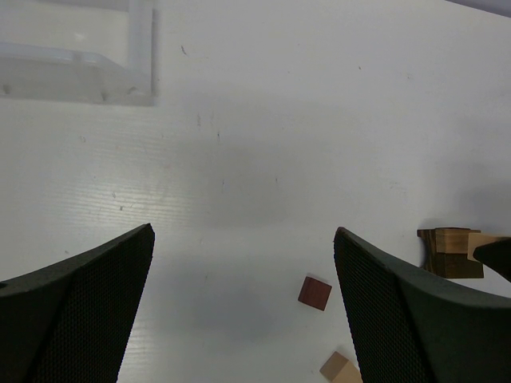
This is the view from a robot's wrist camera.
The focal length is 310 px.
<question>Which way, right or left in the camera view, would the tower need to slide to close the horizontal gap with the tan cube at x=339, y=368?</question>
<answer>left</answer>
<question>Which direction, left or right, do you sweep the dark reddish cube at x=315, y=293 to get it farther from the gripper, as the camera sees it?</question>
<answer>right</answer>
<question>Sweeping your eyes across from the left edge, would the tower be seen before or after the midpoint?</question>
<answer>after</answer>
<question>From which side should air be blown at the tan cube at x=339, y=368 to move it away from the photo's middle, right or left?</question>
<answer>left</answer>
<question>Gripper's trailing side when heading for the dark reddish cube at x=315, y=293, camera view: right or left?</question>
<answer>left</answer>
